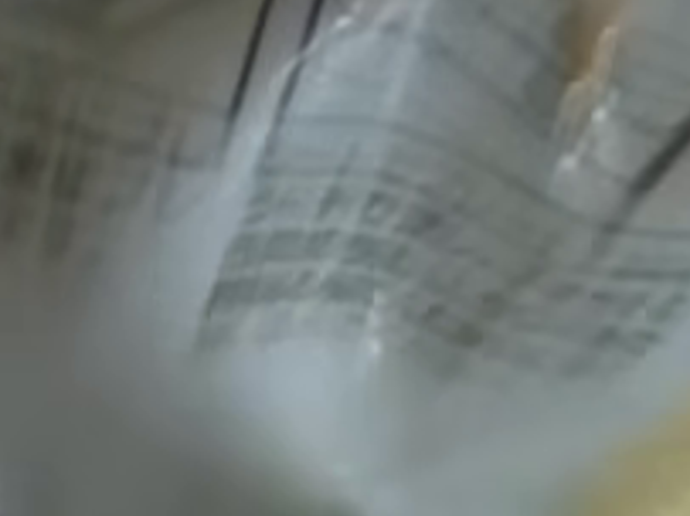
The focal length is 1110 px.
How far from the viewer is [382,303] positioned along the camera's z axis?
10.6cm

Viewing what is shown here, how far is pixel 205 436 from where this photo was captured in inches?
4.35

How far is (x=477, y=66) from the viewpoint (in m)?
0.095

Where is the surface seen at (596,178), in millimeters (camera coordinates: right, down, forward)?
(23, -7, 102)

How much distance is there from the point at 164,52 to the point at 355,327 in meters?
0.032

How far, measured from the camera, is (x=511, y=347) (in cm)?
11.1

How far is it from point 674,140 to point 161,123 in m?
0.047

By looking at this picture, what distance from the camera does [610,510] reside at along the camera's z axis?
12.8 cm

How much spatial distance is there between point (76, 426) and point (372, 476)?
0.030m

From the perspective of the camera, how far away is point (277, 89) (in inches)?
3.72

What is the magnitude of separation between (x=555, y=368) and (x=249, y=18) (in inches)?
1.92

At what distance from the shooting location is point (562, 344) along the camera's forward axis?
11.3cm

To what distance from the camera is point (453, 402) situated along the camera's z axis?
0.373 feet

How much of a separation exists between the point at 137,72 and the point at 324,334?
1.22 inches

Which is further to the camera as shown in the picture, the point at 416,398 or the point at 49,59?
the point at 416,398

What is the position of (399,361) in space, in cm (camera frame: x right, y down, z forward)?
(0.5, 1.0, 11.0)

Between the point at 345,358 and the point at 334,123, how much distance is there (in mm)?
25

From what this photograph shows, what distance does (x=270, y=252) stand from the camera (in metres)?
0.102

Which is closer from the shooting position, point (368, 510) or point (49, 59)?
point (49, 59)

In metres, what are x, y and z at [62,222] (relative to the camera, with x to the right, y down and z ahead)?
(-0.025, -0.003, 0.099)
